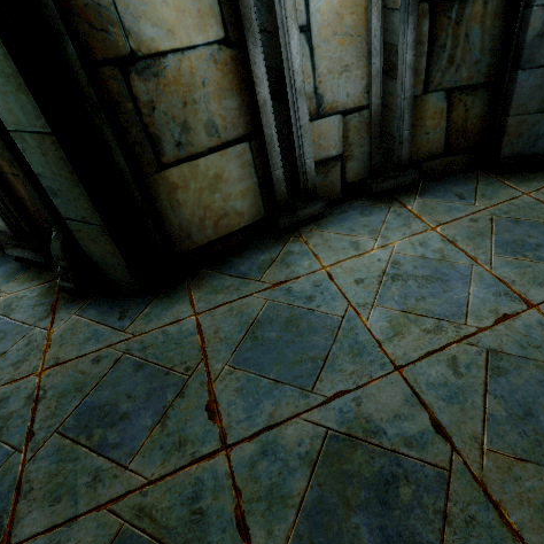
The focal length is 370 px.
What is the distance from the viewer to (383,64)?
9.24ft

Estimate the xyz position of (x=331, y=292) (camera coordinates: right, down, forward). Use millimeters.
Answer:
(407, 129, 2443)

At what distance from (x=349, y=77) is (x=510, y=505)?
2644 mm

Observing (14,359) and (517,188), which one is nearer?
(14,359)

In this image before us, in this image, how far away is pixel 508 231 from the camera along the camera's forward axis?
8.40 feet

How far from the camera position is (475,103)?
2.85m

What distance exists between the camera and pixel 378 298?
7.60 feet

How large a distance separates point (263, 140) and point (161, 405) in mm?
1810

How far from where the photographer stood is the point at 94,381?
227 cm

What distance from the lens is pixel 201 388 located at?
2.09 m

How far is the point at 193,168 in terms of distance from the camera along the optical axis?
2456 millimetres

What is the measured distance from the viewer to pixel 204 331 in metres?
2.40

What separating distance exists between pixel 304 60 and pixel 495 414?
7.80ft

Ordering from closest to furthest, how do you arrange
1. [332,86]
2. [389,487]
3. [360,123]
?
[389,487] → [332,86] → [360,123]

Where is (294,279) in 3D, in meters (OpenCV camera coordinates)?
(0.17, 0.05, 2.60)

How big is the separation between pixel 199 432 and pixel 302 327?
0.79 metres

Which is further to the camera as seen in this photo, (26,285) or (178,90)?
(26,285)

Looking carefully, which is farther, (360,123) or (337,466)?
(360,123)

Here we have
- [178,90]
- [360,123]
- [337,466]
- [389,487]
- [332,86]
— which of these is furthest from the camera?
[360,123]

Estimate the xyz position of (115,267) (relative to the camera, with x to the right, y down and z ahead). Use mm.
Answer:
(-1058, -37, 2650)

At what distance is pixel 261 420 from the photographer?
1.88 metres

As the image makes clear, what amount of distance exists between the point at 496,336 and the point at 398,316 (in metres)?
0.54

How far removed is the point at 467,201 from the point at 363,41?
4.98ft
